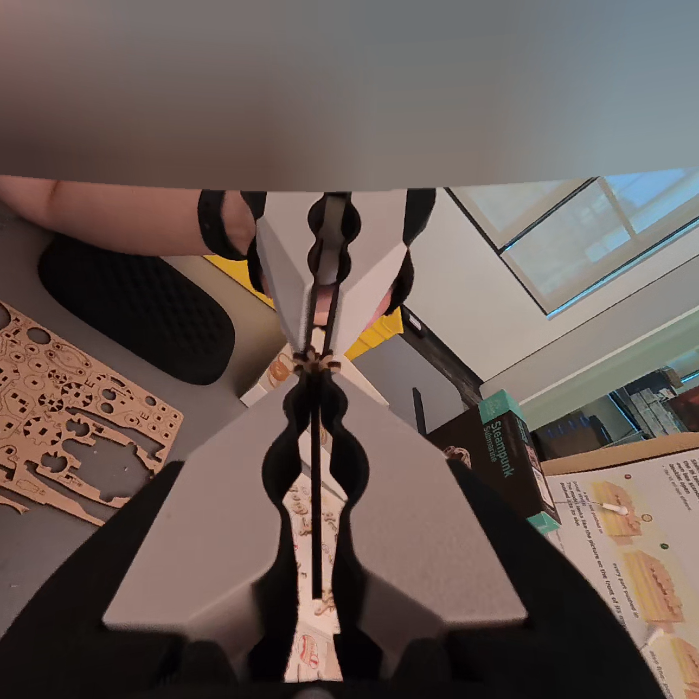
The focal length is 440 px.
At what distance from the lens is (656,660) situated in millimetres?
369

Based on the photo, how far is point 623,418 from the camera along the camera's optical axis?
3.713 meters

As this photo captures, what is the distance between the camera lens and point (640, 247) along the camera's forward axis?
3.301 metres

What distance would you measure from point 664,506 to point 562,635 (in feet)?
1.728

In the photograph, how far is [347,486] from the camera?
0.322ft

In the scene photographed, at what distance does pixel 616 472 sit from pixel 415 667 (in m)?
0.564

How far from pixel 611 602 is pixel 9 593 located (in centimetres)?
50.4

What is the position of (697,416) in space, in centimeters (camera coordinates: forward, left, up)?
(349.0, -264.9, -54.3)

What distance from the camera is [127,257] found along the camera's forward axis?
1.426 ft

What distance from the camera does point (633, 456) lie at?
52.6cm

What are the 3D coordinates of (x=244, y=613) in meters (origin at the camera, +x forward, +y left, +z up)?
(0.062, 0.017, -0.042)

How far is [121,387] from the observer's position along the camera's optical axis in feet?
1.163

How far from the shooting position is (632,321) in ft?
10.791

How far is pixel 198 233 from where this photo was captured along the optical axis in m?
0.351

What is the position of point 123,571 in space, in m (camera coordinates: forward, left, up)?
(0.064, 0.037, -0.036)

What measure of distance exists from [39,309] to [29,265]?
4.6 centimetres
